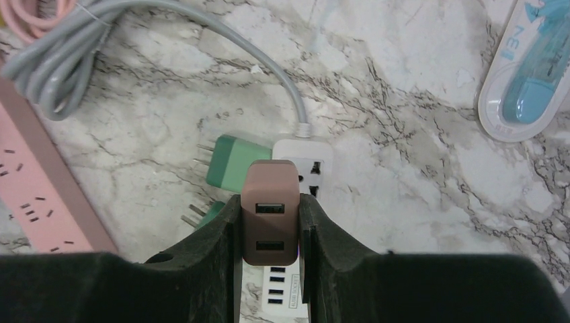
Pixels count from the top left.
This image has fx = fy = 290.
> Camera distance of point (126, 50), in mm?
236 mm
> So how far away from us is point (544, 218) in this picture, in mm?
277 mm
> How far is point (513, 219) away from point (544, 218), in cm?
3.0 cm
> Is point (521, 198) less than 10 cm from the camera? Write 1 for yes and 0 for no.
0
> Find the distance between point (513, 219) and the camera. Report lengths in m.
0.277 m
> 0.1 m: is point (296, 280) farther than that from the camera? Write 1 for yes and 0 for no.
1
